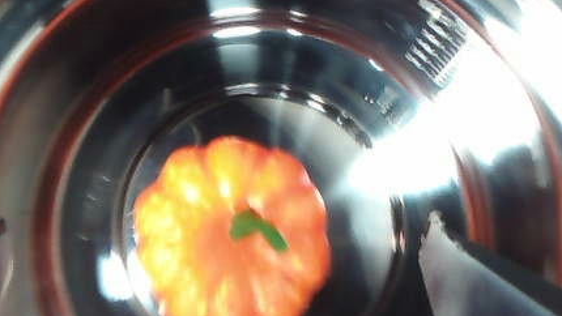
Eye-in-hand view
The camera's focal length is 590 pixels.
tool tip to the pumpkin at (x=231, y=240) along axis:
81 mm
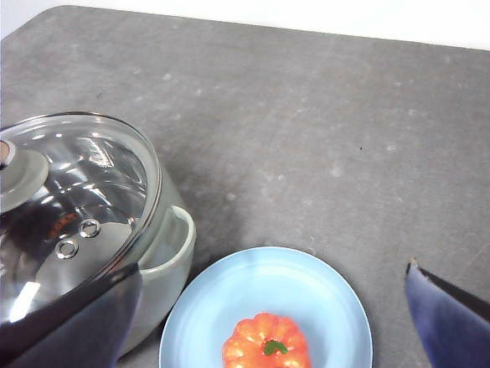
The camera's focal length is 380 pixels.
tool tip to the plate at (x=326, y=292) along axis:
218 mm
